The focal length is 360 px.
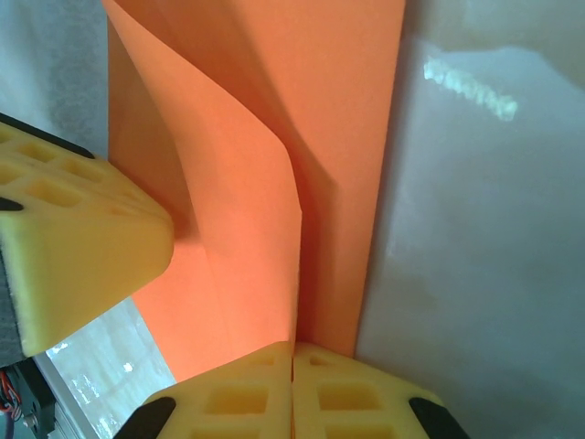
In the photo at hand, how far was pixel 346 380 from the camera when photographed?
7.0 cm

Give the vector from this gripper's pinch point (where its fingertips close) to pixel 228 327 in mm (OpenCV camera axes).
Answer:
(-20, -4, 13)

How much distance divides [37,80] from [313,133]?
14.6 cm

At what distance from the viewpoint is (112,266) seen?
8.8 centimetres

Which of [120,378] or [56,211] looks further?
[120,378]

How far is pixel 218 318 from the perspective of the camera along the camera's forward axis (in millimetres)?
111

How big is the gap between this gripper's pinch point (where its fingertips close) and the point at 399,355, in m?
0.029

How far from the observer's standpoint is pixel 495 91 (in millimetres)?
54

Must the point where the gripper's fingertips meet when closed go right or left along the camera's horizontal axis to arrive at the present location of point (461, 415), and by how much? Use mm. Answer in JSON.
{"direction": "right", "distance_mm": 33}

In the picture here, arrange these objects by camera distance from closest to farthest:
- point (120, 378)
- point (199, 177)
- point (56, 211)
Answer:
point (56, 211)
point (199, 177)
point (120, 378)

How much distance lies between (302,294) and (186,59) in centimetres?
6.4

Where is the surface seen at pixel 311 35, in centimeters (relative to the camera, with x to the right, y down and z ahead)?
(0.3, -3.6, 6.8)

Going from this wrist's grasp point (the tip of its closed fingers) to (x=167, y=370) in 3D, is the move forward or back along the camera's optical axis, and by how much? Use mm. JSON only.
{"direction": "forward", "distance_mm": 51}

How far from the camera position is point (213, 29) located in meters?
0.081

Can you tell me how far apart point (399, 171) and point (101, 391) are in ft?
0.695

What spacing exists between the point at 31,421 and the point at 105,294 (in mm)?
295

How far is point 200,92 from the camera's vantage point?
88 millimetres

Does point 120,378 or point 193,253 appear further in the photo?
point 120,378

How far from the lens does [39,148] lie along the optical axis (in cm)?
9.7

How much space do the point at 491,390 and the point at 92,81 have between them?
5.77 inches

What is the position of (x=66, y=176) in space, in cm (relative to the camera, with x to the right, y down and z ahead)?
(-5.8, -1.2, 9.1)

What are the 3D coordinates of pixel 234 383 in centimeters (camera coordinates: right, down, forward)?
(-1.1, 3.1, 7.0)

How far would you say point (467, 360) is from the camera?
0.220 feet

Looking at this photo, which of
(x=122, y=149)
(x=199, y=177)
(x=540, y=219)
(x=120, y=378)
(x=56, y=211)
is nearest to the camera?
(x=540, y=219)

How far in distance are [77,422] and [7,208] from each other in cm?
25.3

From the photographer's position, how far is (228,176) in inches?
3.52
